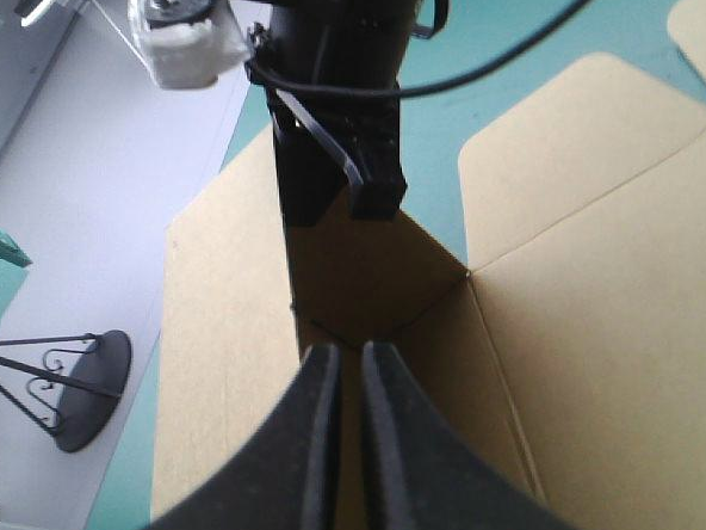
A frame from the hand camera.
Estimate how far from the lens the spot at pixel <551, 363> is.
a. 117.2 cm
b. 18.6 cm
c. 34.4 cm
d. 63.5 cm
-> c
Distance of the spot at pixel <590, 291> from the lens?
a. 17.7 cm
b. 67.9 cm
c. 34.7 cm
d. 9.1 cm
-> c
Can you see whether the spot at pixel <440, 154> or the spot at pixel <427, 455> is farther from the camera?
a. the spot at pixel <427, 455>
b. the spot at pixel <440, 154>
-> b
